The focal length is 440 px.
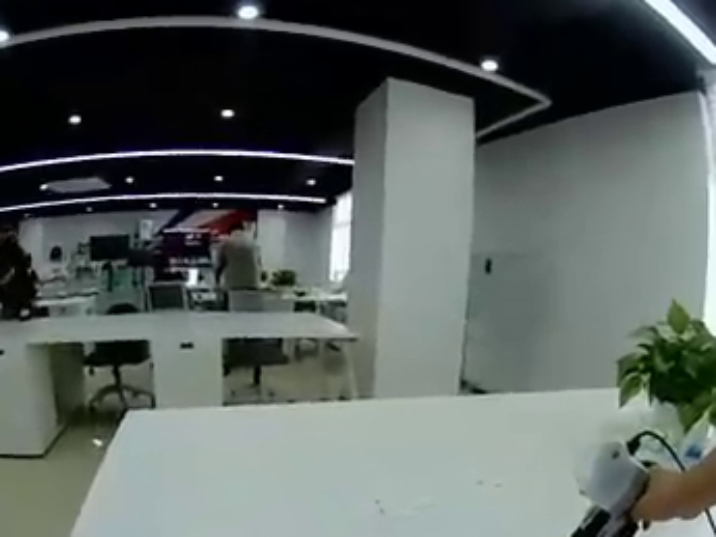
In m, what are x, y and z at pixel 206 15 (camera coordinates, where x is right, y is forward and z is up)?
(-0.853, 2.247, 1.606)

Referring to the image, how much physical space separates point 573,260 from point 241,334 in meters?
2.377

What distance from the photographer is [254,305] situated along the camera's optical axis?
3.655m

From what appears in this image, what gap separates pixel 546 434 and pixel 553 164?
281.2 centimetres

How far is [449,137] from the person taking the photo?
3048 mm

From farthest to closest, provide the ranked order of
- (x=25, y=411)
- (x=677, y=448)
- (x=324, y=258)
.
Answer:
(x=324, y=258), (x=25, y=411), (x=677, y=448)

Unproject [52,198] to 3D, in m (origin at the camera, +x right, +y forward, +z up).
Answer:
(-4.153, 5.045, 1.268)

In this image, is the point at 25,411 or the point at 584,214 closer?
the point at 25,411

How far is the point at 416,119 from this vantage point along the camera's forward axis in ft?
9.746

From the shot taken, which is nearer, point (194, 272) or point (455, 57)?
point (455, 57)

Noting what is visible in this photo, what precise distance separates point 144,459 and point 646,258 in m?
2.864

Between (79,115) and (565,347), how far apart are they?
15.731 ft

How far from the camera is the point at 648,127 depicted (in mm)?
2381

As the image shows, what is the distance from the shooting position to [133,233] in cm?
545.6

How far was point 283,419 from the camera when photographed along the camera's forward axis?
1.019 meters

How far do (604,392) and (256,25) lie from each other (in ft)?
8.673

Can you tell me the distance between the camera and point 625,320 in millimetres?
2513

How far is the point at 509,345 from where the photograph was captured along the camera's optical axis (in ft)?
11.689

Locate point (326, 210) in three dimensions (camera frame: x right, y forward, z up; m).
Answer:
(-0.418, 6.062, 0.813)

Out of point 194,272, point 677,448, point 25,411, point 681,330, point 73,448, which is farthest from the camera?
point 194,272

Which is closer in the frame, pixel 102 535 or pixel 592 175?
pixel 102 535

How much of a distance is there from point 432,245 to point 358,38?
150.3 centimetres

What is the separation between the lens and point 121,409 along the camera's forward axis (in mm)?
2912
